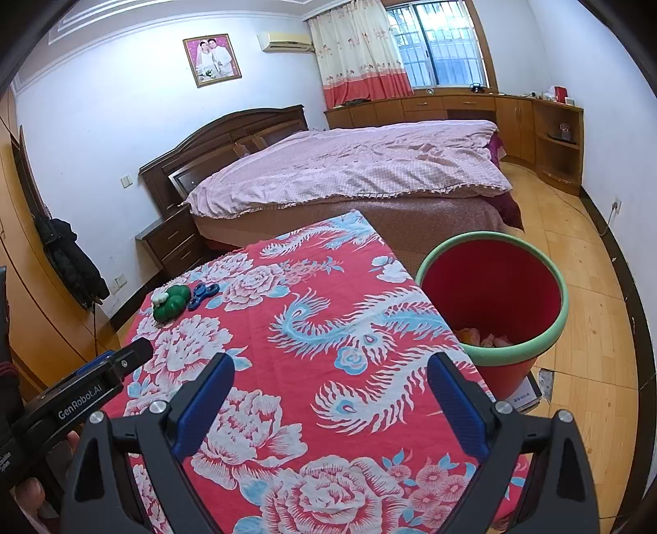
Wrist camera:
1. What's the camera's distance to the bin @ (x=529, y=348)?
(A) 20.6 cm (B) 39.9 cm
A
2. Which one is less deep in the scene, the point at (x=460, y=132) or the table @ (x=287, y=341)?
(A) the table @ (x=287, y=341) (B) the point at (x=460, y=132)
A
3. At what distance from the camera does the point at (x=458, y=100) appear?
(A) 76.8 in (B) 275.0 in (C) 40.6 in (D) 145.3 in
A
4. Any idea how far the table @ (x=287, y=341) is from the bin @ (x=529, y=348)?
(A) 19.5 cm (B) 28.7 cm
B
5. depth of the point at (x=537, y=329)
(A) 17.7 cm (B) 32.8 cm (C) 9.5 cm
B
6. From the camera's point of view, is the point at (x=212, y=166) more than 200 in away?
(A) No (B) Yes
A
